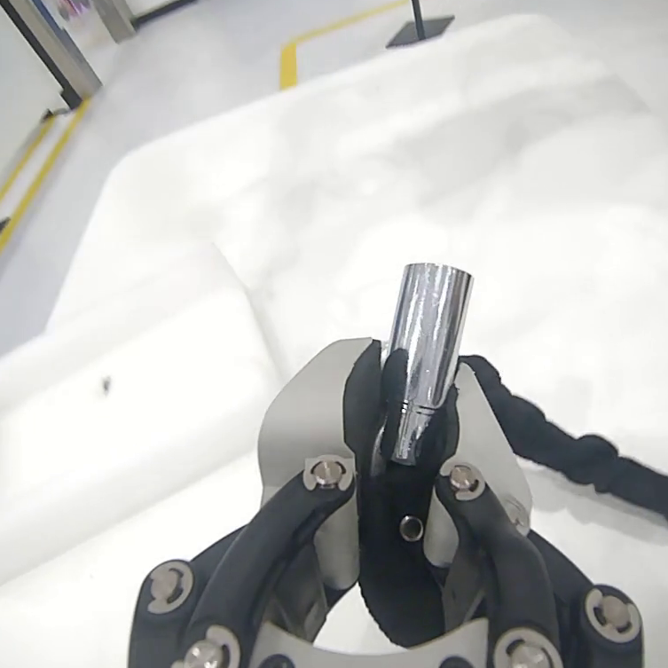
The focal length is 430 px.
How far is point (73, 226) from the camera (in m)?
1.97
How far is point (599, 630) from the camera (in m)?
0.07
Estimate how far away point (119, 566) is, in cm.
26.0
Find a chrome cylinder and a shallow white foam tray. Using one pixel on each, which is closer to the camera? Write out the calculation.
Chrome cylinder: at (425, 339), depth: about 10.6 cm
Shallow white foam tray: at (113, 410), depth: about 31.3 cm
Comparison: 10.6 < 31.3
Answer: chrome cylinder
